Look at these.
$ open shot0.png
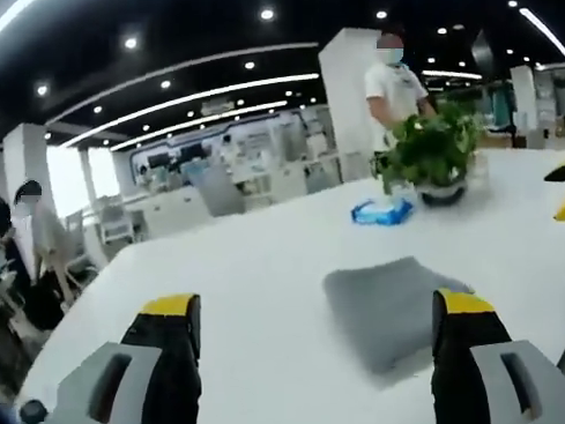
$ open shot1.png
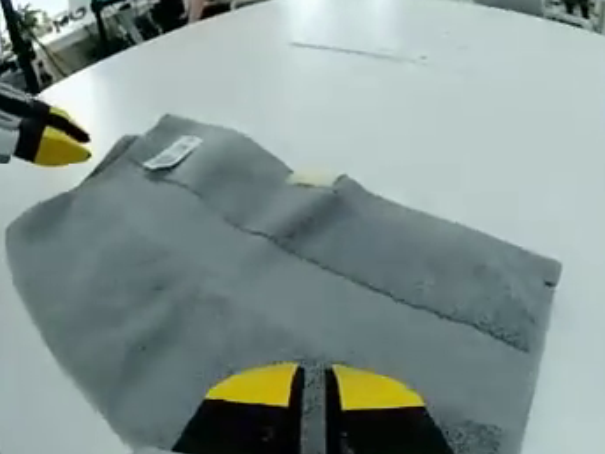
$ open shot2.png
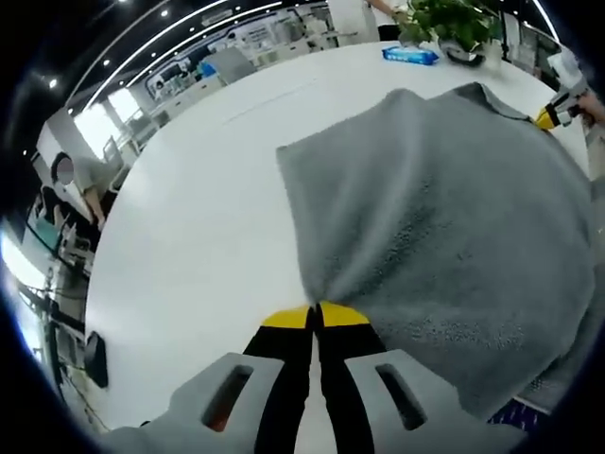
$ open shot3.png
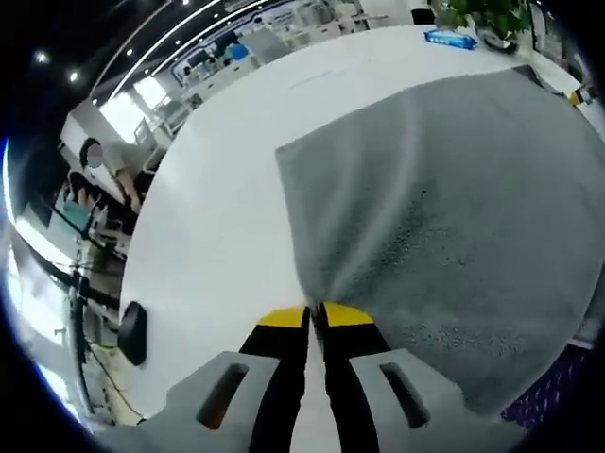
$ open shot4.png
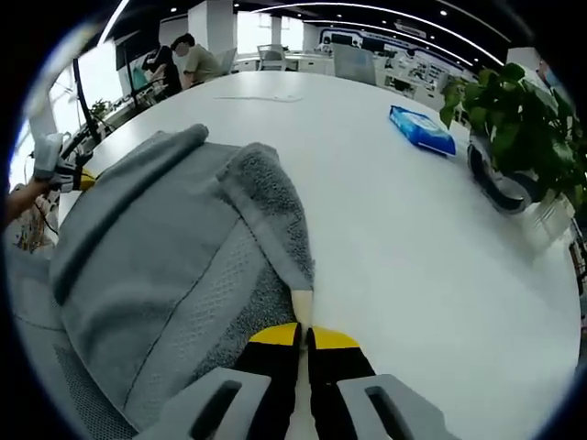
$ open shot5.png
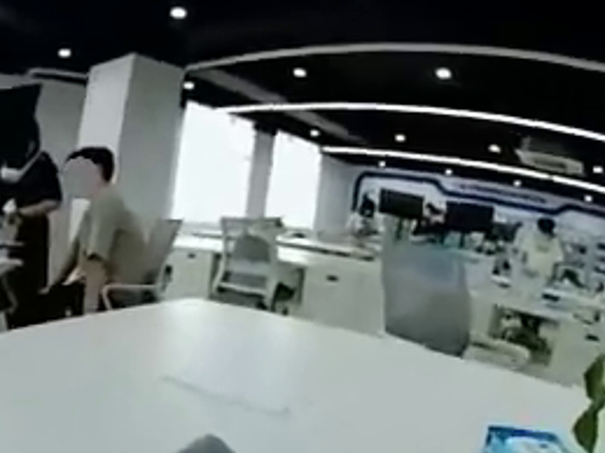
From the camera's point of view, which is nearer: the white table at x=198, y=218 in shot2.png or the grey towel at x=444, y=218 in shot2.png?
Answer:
the grey towel
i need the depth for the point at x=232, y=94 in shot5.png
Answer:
approx. 5.83 m
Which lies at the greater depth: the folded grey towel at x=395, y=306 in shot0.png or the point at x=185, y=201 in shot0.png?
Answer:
the point at x=185, y=201 in shot0.png
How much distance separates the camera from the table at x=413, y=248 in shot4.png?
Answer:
approx. 0.16 m
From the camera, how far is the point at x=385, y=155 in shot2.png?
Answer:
approx. 0.16 m
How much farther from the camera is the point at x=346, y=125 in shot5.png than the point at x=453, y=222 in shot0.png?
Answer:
5.53 m
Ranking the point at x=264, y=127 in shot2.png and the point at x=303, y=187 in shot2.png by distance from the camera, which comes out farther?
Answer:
the point at x=264, y=127 in shot2.png
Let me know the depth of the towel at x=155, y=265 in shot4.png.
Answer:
approx. 0.12 m
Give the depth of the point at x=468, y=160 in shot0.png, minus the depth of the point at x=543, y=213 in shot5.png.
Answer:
-4.74 m
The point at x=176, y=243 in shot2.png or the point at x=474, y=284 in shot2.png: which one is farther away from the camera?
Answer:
the point at x=176, y=243 in shot2.png
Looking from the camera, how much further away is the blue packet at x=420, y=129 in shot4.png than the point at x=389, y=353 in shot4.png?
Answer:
approx. 0.17 m
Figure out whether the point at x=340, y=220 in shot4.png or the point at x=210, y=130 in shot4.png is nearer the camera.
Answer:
the point at x=340, y=220 in shot4.png
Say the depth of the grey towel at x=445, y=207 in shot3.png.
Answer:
approx. 0.13 m
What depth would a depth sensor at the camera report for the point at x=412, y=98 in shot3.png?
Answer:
approx. 0.21 m
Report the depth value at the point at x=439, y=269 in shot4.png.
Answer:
approx. 0.15 m
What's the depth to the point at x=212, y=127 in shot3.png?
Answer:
approx. 0.44 m
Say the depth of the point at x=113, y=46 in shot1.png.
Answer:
approx. 1.76 m
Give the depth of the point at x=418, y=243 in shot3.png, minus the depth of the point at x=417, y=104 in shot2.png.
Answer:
-0.05 m
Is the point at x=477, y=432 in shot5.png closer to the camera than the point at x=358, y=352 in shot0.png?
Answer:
no
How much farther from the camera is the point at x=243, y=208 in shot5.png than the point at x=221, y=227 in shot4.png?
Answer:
5.93 m
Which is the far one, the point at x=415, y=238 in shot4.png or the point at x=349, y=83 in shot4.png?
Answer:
the point at x=349, y=83 in shot4.png
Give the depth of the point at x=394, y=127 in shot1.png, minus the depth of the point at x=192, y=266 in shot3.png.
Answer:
0.12 m
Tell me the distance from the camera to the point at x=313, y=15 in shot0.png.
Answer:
approx. 2.85 m
